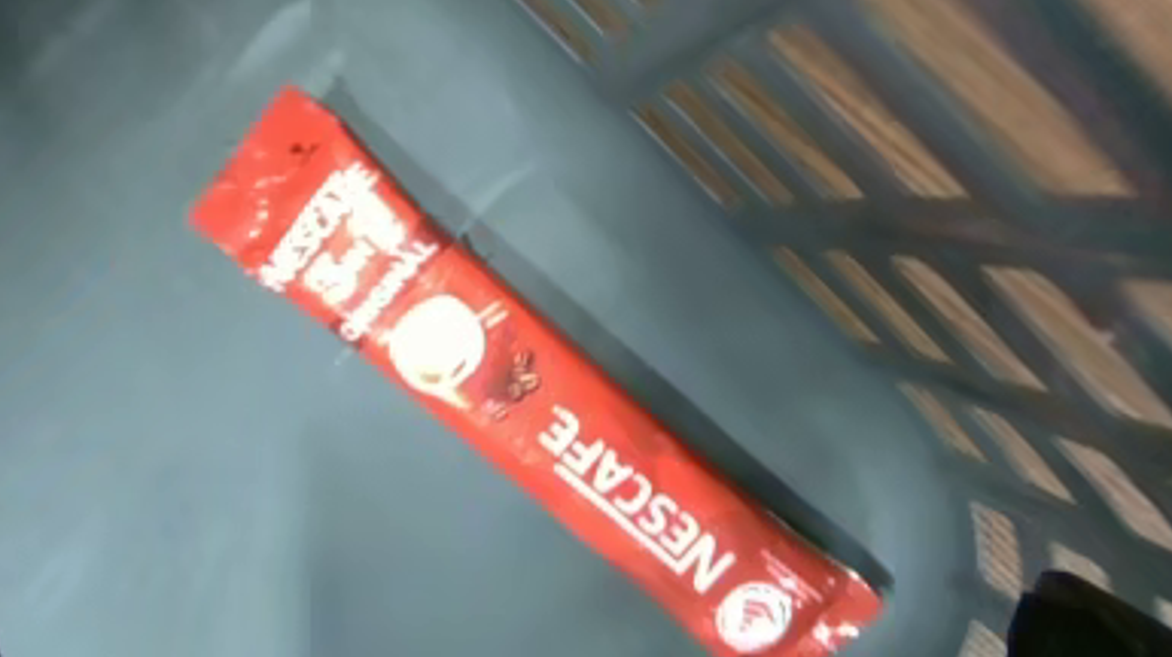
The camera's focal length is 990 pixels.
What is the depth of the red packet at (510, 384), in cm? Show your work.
Real size ≈ 15.2 cm
Endpoints: (238, 148), (824, 656)
Size in the image = √((824 - 238)² + (656 - 148)²) = 776 px
Distance from the camera = focal length × real size / size in the image = 990 × 15.2 / 776 = 19.4 cm
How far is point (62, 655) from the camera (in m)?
0.202
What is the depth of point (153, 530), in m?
0.199
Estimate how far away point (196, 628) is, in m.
0.202
